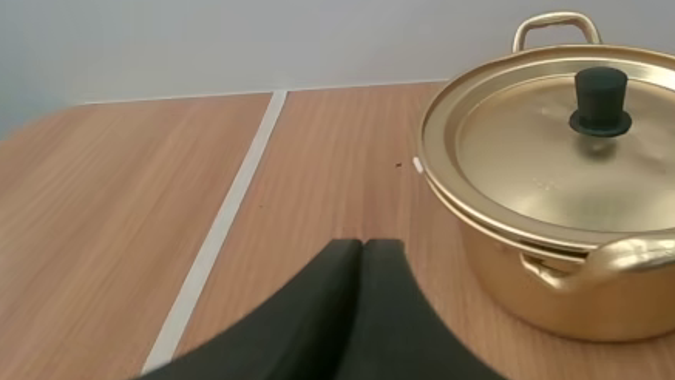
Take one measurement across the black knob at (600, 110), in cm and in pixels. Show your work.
Physical span ~ 3.1 cm
Opposite edges: (600, 67), (600, 136)
Span in the image = 136 - 67 = 69 px
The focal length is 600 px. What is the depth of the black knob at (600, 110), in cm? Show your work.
Distance = focal length * physical span / span in the image = 600 * 3.1 / 69 = 27.0 cm
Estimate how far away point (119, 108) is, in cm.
50.6
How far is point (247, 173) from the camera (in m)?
0.404
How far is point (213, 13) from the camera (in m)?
0.472
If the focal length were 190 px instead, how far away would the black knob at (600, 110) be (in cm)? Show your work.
Distance = focal length * physical span / span in the image = 190 * 3.1 / 69 = 8.5 cm
